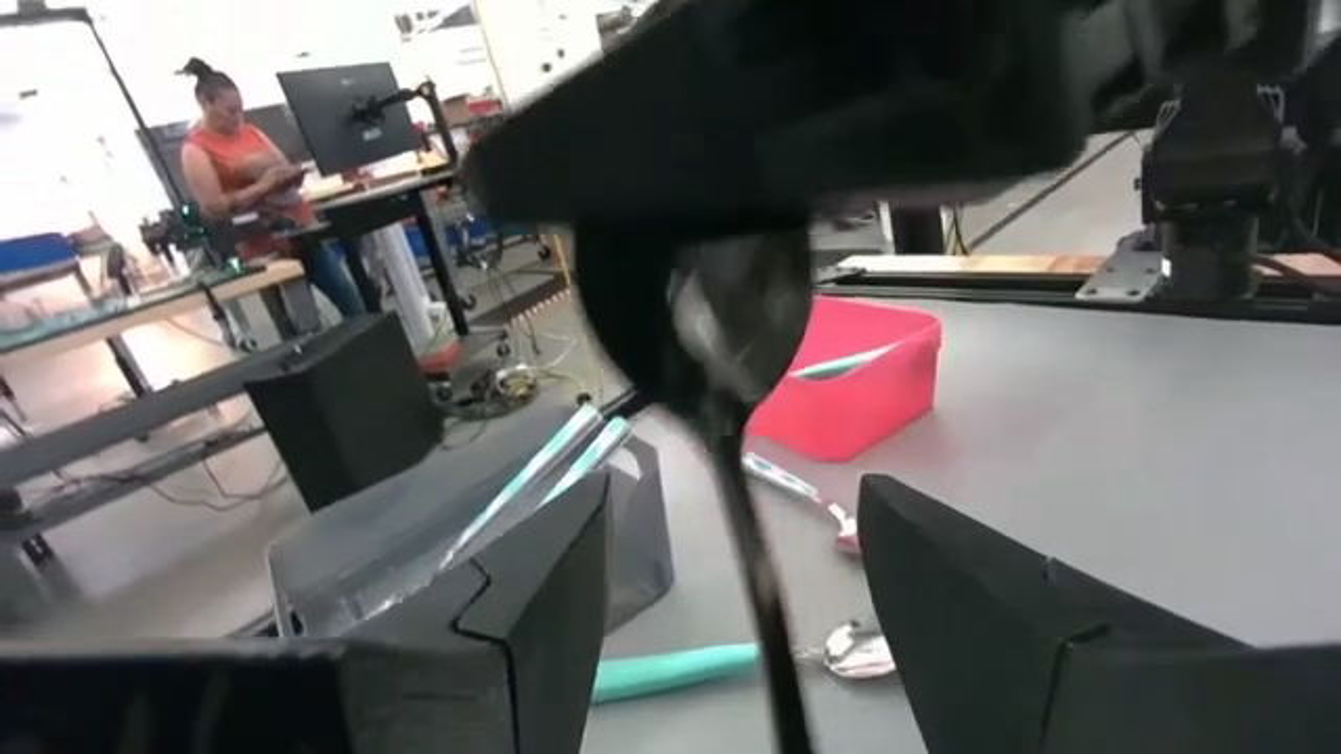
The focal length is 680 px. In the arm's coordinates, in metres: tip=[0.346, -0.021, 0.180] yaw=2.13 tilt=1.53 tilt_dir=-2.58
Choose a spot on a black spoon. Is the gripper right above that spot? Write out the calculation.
Black spoon: pixel (692, 285)
Going straight down, the gripper lands at: (739, 501)
Offset right in the picture ≈ -0.002 m
Offset up in the picture ≈ 0.001 m
Picture right, in the arm's axes = (cos(yaw), sin(yaw)) = (cos(2.13), sin(2.13)) = (-0.531, 0.848)
Picture up, in the arm's axes = (-sin(yaw), cos(yaw)) = (-0.848, -0.531)
Move = offset right × picture right + offset up × picture up = -0.002 × (-0.531, 0.848) + 0.001 × (-0.848, -0.531) = (0.000, -0.002) m
Goal = tip + move = (0.346, -0.021) + (0.000, -0.002) = (0.346, -0.023) m
Length of the move = √(0.000² + (-0.002)²) = 0.002 m
Lined up (within 0.02 m)? 0.002 < 0.02, so yes
